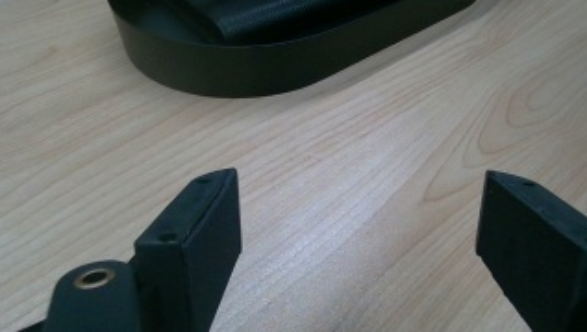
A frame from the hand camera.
[request] Checking: how far is the surface at (382, 206) from my camera right now? Measure in millimeters. Just the number.
[reply] 171
[request] Checking: how far is the surface at (247, 253) from my camera right now? Measure in millimeters. Just the number.
[reply] 156
[request] Checking: how far is the surface at (287, 49) from my camera right now? Measure in millimeters. Just the number.
[reply] 208
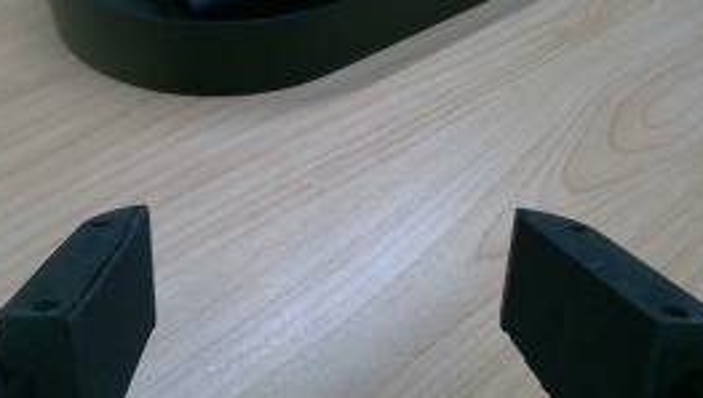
[request] Checking: how far is the surface at (653, 284) from my camera right now? Measure in millimeters. Just the number.
[reply] 79
[request] Checking: how far is the surface at (616, 372) from my camera right now? Measure in millimeters. Just the number.
[reply] 78
[request] Checking: how far is the surface at (191, 324) from my camera right now? Measure in millimeters. Just the number.
[reply] 150
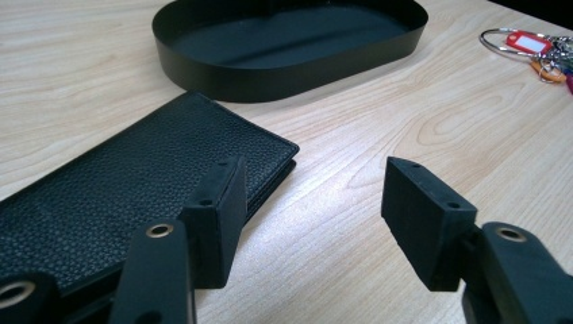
[request] Checking: how far is the surface at (434, 68) from my camera right now? Measure in millimeters. Just the number.
[reply] 302
[request] Checking: how far is the surface at (273, 303) from my camera right now? Measure in millimeters. Just the number.
[reply] 133
[request] Checking: how far is the surface at (202, 216) from my camera right now? Measure in millimeters. Just the number.
[reply] 71
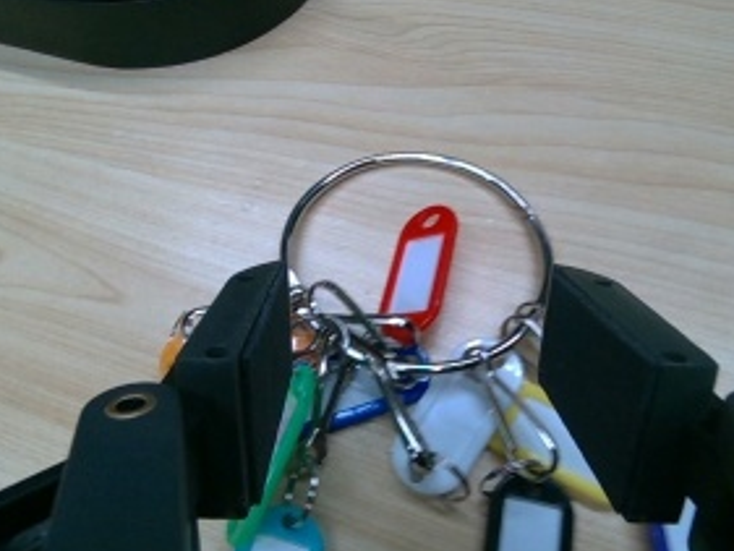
[request] Checking: how far is the surface at (283, 137) from my camera right now? Measure in millimeters. Just the number.
[reply] 215
[request] Checking: how far is the surface at (74, 398) from my camera right now? Measure in millimeters. Just the number.
[reply] 165
[request] Checking: how far is the surface at (400, 492) from my camera right now? Measure in millimeters. Just the number.
[reply] 148
